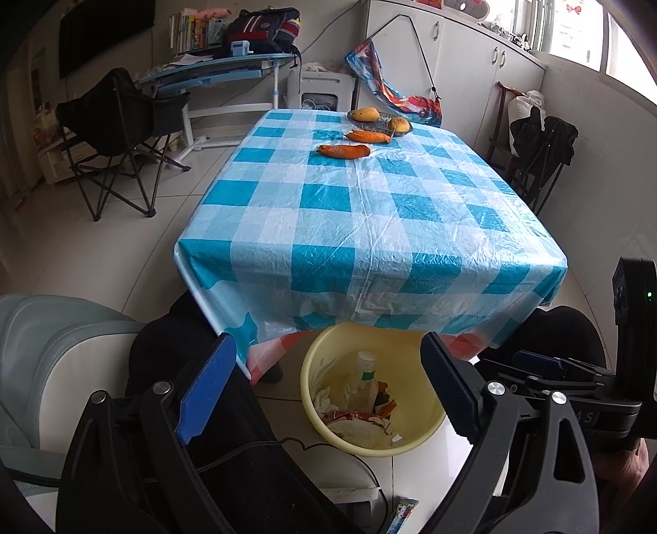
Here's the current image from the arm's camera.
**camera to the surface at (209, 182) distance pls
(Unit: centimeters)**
108.9

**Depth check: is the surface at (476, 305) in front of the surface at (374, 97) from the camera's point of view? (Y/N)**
Y.

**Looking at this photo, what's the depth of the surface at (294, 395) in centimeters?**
51.5

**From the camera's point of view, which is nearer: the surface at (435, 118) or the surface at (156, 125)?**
surface at (156, 125)

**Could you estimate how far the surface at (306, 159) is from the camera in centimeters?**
34.2

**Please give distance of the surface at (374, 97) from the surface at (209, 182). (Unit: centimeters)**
96.6

